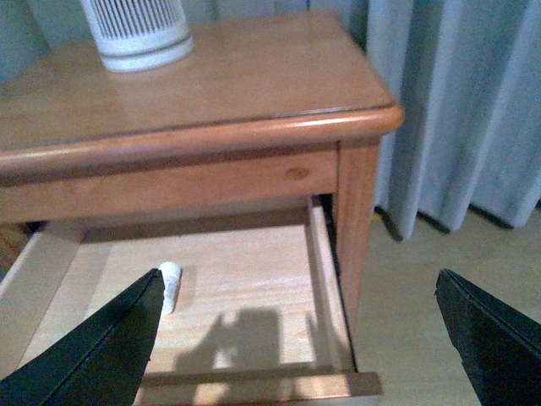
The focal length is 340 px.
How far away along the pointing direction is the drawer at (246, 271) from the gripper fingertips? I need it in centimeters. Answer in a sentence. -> The axial distance from the jaws to the drawer at (246, 271) is 25.3 centimeters.
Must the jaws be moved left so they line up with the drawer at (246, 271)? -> yes
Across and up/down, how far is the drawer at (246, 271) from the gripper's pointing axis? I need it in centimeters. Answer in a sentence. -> To line the gripper up with the drawer at (246, 271) in its own frame, it should move 4.0 centimeters to the left and 21.6 centimeters down.
